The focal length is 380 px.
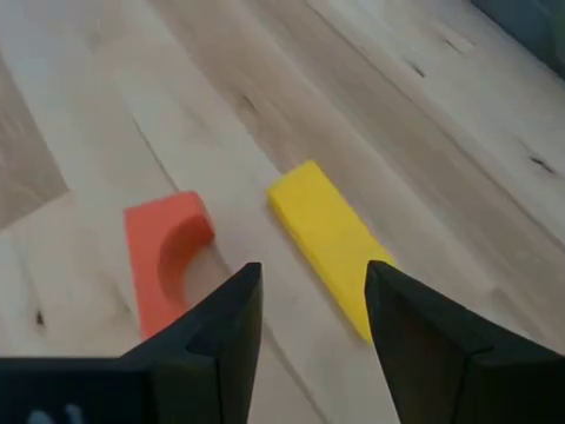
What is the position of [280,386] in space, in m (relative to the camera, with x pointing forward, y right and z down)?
(0.143, -0.001, 0.066)

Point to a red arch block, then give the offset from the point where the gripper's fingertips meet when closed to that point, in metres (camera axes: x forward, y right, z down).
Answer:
[165, 253], offset (0.030, -0.052, -0.004)

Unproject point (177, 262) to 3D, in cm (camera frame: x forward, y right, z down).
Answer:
(15.1, -4.2, 2.0)

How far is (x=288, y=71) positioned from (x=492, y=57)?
0.109 meters

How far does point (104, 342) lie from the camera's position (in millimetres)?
151

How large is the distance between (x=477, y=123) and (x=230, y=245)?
5.24 inches

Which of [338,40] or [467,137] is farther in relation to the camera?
[338,40]

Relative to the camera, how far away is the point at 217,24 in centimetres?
21.7

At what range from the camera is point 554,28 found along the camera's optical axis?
186 millimetres

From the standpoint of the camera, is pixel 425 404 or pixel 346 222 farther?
pixel 346 222

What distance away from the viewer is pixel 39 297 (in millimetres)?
158

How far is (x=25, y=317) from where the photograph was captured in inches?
6.12

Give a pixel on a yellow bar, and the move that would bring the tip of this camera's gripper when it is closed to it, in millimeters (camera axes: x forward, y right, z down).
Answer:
(332, 243), offset (41, 10, -7)

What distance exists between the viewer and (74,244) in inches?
6.59

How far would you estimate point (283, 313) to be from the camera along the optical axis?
0.153m

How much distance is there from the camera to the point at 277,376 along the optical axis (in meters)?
0.144

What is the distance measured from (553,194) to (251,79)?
6.07 inches

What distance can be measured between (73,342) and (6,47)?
0.578ft

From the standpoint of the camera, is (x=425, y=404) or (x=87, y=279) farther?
(x=87, y=279)
